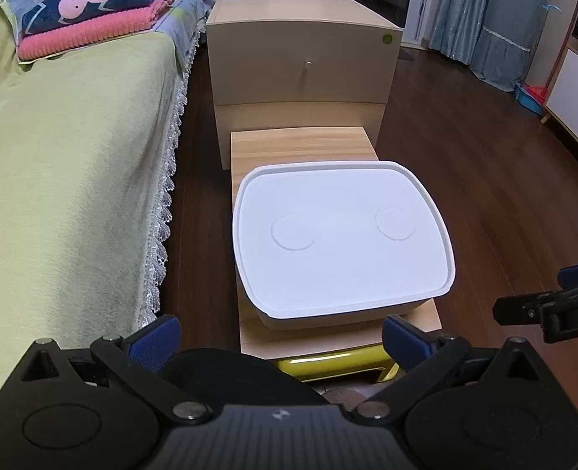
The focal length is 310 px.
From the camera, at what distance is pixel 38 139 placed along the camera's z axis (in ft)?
1.13

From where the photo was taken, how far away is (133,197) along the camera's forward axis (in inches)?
18.33

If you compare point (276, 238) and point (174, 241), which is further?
point (174, 241)

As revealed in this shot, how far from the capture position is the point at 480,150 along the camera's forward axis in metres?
1.06

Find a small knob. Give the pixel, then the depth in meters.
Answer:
(308, 64), 0.554 meters

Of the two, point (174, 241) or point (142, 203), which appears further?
point (174, 241)

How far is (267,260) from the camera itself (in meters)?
0.37

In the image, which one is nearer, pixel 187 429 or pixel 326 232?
pixel 187 429

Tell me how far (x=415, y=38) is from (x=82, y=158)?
2357mm

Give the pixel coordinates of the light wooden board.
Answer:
(303, 142)

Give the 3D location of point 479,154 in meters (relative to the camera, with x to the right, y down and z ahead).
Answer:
(0.748, -0.319, 1.043)

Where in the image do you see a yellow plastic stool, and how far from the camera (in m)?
(337, 363), 0.429 m

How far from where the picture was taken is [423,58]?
1.71 m

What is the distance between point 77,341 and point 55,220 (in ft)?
0.44

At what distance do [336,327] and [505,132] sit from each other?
55.01 inches

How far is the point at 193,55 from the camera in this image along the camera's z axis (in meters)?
1.11

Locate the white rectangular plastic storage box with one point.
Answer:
[342, 239]

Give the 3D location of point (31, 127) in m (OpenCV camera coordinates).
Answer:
(-0.424, -0.182, 0.367)

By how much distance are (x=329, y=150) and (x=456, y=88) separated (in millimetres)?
1328

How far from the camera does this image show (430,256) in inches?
14.86

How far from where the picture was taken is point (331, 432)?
0.05m
